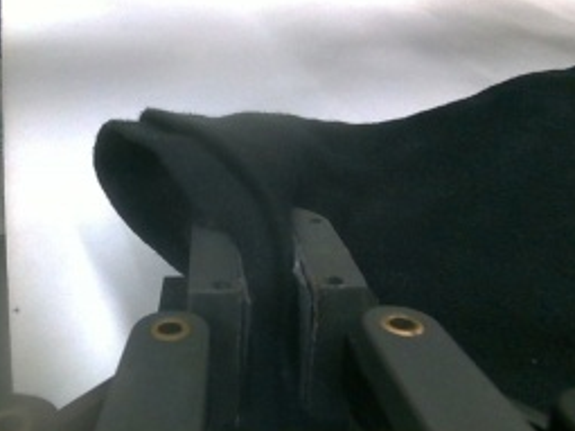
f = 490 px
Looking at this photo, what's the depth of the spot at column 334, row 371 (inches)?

Depth: 3.2 in.

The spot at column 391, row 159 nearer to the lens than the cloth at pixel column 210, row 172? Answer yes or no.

No.

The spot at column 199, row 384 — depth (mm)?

Somewhere near 59 mm.

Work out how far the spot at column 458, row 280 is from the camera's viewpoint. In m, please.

I'd say 0.142 m.

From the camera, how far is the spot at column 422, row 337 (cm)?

7.1 cm, roughly.

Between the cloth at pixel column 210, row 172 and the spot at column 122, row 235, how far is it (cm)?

Roughly 6.1 cm in a straight line.

